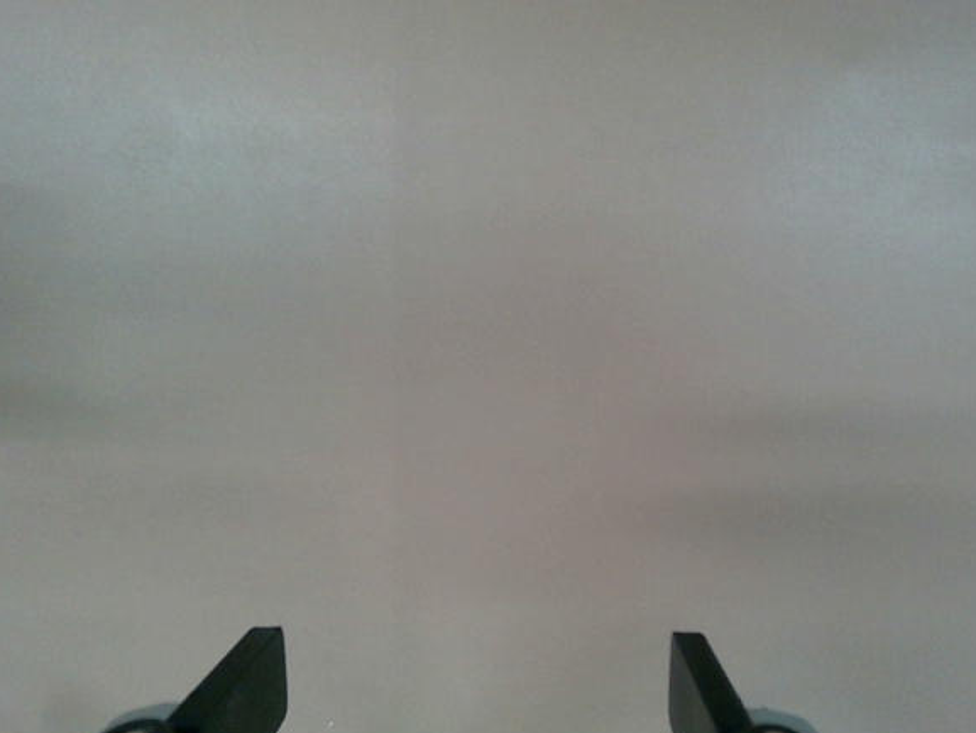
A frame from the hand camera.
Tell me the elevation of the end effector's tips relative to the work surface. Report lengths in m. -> approximately 0.407 metres
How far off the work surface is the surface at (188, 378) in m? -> approximately 0.000 metres
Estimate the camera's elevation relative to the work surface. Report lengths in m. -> approximately 0.553 metres
